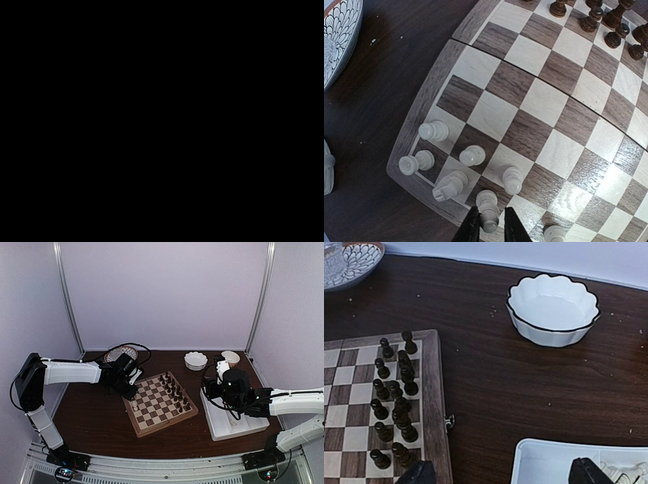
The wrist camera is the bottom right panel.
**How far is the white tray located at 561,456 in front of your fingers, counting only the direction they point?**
0.12 metres.

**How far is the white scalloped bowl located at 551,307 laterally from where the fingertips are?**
Right 0.08 metres.

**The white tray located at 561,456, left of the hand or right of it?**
Right.

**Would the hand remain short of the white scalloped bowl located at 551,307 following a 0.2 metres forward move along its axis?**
Yes.

